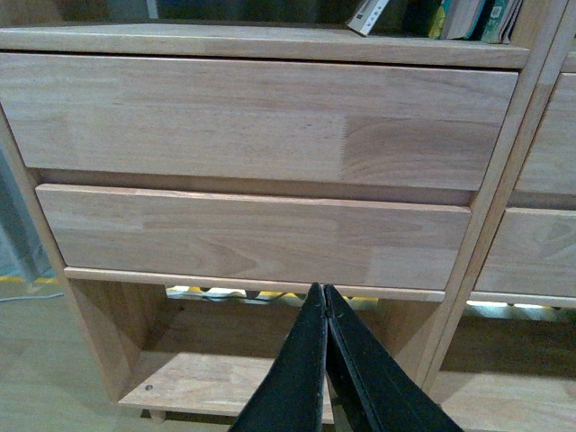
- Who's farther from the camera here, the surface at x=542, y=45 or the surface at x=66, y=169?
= surface at x=66, y=169
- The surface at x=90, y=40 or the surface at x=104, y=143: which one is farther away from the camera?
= surface at x=104, y=143
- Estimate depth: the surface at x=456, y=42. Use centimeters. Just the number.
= 37.8
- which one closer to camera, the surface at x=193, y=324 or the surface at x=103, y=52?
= surface at x=103, y=52
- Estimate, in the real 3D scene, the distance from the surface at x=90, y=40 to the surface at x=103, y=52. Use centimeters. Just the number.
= 1.6
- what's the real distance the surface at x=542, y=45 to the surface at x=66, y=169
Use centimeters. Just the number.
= 53.6
